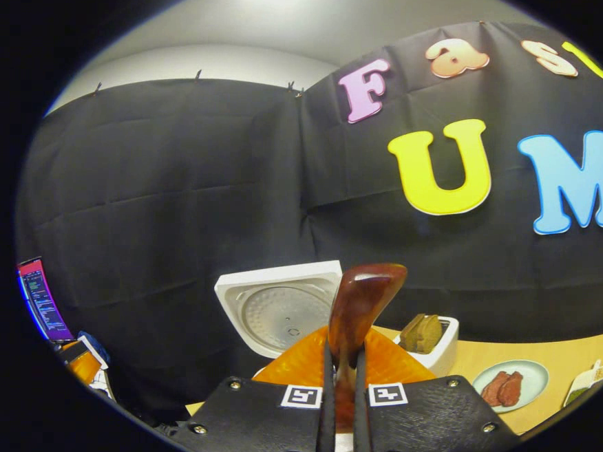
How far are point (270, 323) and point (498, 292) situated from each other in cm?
61.5

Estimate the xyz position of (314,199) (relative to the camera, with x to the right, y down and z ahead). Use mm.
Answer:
(57, -137, 1014)

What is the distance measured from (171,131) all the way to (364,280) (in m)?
1.15

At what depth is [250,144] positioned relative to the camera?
1.05 meters

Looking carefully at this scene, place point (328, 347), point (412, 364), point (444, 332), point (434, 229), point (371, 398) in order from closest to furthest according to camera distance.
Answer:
point (371, 398), point (412, 364), point (328, 347), point (444, 332), point (434, 229)

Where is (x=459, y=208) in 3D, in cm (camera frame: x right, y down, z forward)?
(44.3, -6.3, 50.9)

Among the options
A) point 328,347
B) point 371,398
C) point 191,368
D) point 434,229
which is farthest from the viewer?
point 191,368

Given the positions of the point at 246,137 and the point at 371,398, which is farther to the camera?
the point at 246,137

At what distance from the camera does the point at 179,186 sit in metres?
0.86

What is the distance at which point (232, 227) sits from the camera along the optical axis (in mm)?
982

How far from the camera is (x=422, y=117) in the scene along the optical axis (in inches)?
22.08

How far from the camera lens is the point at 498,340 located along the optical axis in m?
0.38

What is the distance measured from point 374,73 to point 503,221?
0.78 m

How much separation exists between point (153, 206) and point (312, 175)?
749 millimetres

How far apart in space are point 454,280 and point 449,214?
0.769 ft

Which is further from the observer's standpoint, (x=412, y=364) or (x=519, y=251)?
(x=519, y=251)

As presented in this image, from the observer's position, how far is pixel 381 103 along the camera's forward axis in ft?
2.19

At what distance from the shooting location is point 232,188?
99.0cm

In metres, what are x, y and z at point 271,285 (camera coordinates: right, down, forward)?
(-0.051, 0.108, 0.343)

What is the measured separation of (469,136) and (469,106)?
0.13 m

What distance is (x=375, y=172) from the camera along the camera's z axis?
736mm

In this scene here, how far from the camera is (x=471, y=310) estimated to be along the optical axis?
480 mm

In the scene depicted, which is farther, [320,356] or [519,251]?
[519,251]
